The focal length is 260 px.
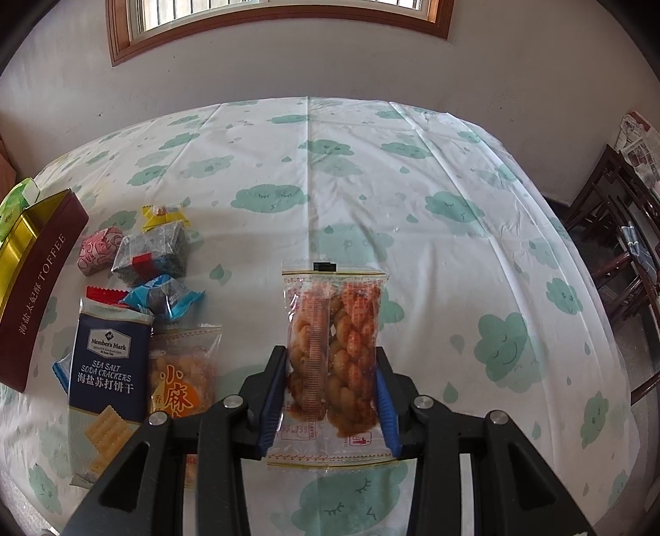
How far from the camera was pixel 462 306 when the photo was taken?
0.569 ft

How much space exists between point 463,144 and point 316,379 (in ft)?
1.415

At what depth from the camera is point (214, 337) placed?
146 millimetres

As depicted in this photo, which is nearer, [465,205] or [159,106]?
[465,205]

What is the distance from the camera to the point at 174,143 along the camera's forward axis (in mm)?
318

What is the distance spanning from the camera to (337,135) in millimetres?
324

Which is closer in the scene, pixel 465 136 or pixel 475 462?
pixel 475 462

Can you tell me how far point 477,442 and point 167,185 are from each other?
334mm

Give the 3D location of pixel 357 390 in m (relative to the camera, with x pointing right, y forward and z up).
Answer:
(0.012, 0.099, -0.051)

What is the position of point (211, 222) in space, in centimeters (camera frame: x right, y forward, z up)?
(-10.4, 20.9, 4.1)

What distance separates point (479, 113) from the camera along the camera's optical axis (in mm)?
969

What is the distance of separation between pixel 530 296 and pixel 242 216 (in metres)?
0.269

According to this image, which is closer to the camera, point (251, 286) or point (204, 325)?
point (204, 325)

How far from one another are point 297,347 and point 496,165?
416 mm

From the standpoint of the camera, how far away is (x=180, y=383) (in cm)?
11.1

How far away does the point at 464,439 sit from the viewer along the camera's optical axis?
5.9 cm

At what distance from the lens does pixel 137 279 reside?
159 millimetres
